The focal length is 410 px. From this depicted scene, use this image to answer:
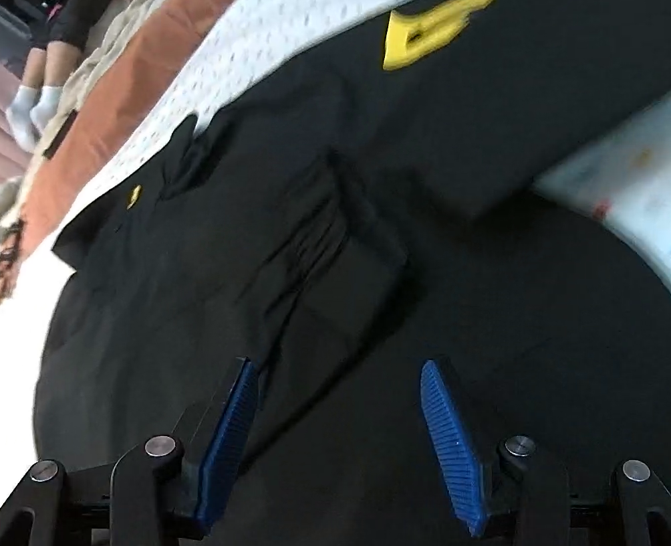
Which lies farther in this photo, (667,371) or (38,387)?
(38,387)

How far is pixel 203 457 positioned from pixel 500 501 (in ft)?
0.19

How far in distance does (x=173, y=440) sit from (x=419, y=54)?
24.4 cm

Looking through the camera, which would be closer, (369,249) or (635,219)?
(635,219)

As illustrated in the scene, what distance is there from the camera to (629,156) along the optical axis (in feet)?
0.42

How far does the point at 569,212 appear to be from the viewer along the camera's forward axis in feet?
0.45

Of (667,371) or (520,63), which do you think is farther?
(520,63)

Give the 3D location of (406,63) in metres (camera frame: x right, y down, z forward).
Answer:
(0.044, -0.131, 0.232)

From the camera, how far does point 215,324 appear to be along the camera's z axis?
235 mm

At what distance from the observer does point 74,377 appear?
342mm

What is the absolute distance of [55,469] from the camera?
0.06 m

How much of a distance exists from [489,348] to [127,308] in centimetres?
29.0

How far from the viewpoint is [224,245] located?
0.26 metres

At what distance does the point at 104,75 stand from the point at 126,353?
0.50 metres

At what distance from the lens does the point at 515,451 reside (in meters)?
0.07

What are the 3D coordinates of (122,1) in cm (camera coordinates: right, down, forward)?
(-67.0, -84.3, 95.3)

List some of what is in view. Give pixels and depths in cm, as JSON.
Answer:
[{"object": "yellow logo", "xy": [436, 29], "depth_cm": 22.4}, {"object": "sleeve cuff", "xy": [333, 243], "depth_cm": 20.3}]

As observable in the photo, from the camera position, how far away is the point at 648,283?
0.11m
